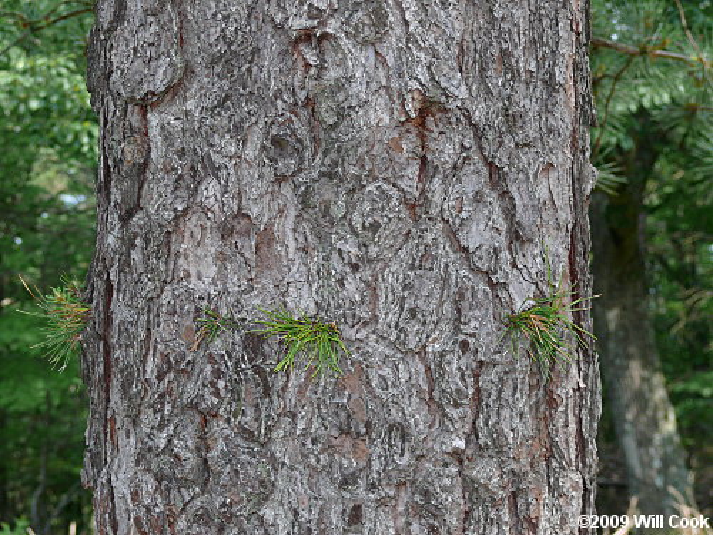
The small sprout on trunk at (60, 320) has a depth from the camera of 123.0 cm.
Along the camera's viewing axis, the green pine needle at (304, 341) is 107.3 cm out.
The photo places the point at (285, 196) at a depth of 108.9 cm.
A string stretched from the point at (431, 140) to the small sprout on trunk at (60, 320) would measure 44.0 cm.
